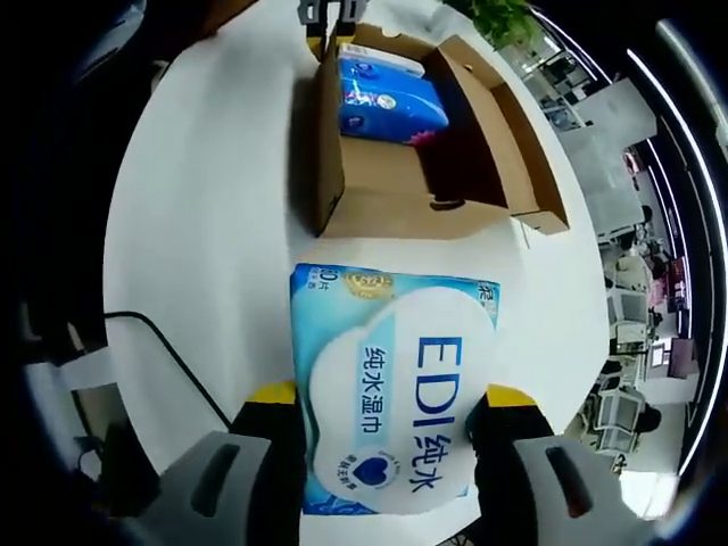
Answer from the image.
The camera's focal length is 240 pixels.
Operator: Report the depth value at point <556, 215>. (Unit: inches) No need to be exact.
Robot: 10 inches
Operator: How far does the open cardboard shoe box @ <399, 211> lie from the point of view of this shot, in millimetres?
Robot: 169 millimetres
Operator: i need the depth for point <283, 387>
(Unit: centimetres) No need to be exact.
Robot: 9 centimetres
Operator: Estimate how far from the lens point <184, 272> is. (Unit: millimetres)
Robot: 157 millimetres
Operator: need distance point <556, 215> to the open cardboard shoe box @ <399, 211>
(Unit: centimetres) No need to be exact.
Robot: 26 centimetres
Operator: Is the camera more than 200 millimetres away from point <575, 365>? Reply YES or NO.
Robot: YES
